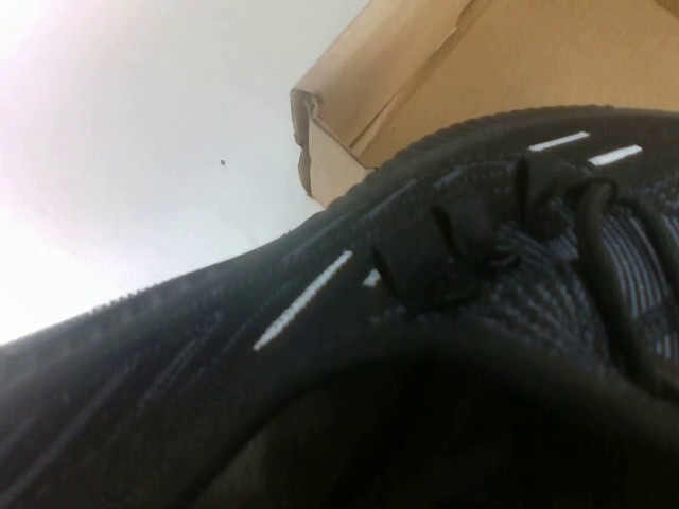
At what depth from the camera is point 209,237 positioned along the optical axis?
0.334 meters

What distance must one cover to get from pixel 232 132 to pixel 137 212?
0.217ft

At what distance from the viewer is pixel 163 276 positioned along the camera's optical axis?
1.086ft

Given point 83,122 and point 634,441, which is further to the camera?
point 83,122

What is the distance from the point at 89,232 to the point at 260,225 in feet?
0.291

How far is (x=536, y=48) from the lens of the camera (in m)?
0.346

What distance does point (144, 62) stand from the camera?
1.148 feet

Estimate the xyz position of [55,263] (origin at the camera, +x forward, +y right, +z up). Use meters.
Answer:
(0.332, -0.142, -0.001)

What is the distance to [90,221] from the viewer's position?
335mm

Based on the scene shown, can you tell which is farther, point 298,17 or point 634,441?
point 298,17

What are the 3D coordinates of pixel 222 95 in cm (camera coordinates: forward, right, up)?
(34.7, -5.9, 9.0)

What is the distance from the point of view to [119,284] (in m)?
0.330

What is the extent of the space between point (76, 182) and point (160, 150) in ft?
0.154

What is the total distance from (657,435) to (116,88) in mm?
331

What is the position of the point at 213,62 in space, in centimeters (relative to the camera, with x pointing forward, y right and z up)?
(35.0, -6.4, 10.9)

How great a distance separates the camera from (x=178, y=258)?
332 mm

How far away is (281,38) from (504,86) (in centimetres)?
12.3

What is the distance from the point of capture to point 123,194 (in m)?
0.338

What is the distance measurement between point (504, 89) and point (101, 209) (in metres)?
0.222

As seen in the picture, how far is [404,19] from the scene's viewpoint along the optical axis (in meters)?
0.233
